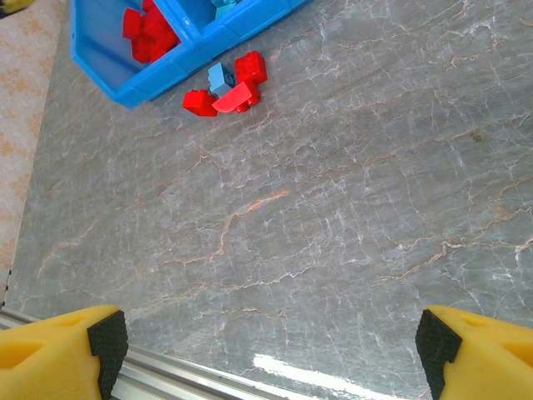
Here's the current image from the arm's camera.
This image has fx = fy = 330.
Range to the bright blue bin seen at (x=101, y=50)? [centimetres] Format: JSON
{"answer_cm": 44.2}
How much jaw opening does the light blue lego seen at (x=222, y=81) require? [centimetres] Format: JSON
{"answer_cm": 3.7}
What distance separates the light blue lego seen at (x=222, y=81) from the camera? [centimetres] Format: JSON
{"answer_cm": 37.7}
